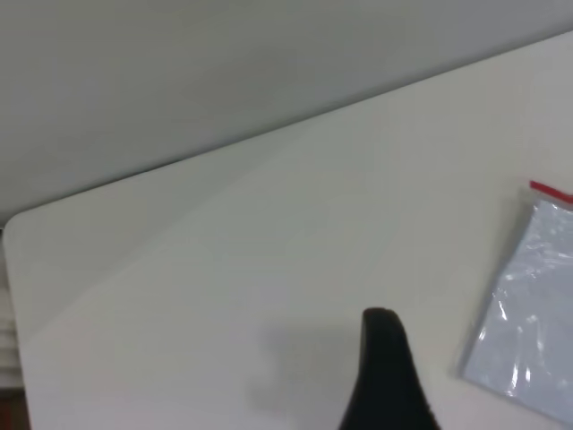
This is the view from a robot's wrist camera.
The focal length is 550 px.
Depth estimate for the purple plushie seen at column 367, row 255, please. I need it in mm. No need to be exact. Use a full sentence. I can't see the purple plushie here.
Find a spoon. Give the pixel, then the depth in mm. This image doesn't seem to have a spoon in it.
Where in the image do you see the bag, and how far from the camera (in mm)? column 527, row 314, 596 mm
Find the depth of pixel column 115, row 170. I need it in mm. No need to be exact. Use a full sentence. Relative to the camera, pixel column 115, row 170 sits at a depth of 669 mm.
